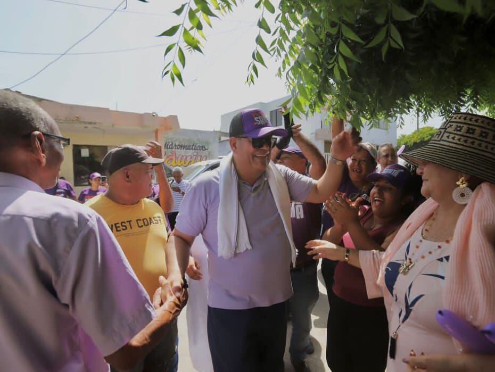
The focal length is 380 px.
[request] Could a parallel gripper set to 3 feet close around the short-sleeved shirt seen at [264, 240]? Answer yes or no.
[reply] yes
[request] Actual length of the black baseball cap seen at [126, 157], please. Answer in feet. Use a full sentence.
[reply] Based on the photo, the length of the black baseball cap seen at [126, 157] is estimated at 0.9 feet.
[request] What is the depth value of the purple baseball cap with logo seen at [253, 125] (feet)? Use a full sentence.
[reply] From the viewpoint of this photo, the purple baseball cap with logo seen at [253, 125] is 5.2 feet away.
